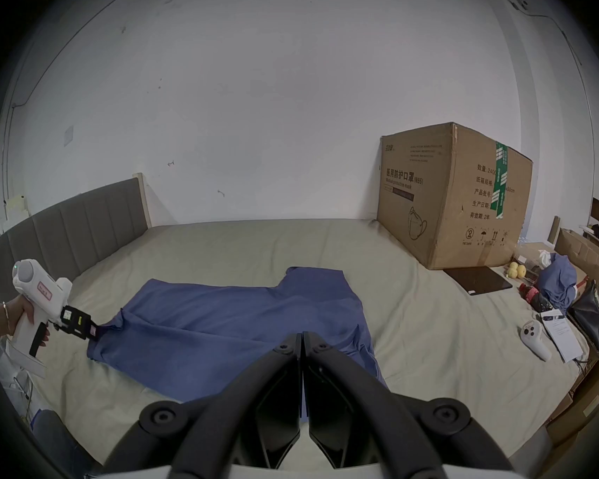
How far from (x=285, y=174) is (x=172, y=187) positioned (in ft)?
2.385

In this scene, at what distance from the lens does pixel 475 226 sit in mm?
517

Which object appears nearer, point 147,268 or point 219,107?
point 147,268

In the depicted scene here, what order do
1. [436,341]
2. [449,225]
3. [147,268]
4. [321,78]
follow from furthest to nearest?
[321,78] > [147,268] > [449,225] > [436,341]

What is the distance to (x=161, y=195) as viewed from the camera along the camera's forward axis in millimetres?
1089

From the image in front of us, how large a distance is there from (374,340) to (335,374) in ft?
1.142

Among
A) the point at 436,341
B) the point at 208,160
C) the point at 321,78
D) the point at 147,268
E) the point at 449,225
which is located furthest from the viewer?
the point at 208,160

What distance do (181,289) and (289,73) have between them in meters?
1.132

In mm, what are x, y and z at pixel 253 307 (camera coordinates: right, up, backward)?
(-111, -161, -449)

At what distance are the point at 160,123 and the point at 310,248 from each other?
1204 millimetres

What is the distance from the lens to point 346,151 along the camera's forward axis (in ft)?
3.325

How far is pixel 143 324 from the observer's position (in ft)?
1.178

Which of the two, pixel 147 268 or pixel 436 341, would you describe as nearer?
pixel 436 341

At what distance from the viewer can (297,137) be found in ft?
3.242

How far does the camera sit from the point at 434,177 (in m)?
0.551

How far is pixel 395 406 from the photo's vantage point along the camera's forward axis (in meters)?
0.042

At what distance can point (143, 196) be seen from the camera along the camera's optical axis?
1.065m

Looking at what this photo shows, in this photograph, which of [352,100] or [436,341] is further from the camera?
[352,100]

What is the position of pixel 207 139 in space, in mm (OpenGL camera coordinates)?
(-530, 577, -979)

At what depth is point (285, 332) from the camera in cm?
37.6

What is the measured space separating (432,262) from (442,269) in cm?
5.9

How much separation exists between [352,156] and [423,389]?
1.073m

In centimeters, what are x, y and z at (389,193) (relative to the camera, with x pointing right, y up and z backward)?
(45.9, 24.1, -94.5)
